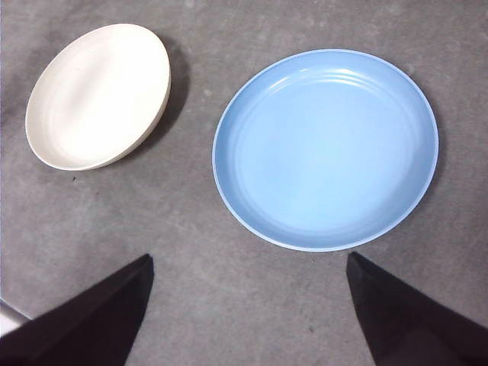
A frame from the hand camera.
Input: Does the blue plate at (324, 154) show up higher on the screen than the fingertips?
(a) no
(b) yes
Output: (b)
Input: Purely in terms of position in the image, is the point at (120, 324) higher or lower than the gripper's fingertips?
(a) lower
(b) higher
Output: (a)
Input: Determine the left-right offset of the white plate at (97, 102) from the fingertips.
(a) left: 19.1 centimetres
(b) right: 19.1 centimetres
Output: (a)
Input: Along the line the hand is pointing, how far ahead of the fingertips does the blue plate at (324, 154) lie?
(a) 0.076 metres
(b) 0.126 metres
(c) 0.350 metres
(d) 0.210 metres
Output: (d)
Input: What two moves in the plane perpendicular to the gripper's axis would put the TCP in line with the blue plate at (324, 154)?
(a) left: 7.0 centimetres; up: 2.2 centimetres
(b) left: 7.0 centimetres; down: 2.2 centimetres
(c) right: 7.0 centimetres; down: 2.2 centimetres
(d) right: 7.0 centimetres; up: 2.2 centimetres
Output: (c)
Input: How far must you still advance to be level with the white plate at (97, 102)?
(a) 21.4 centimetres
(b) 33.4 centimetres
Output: (b)
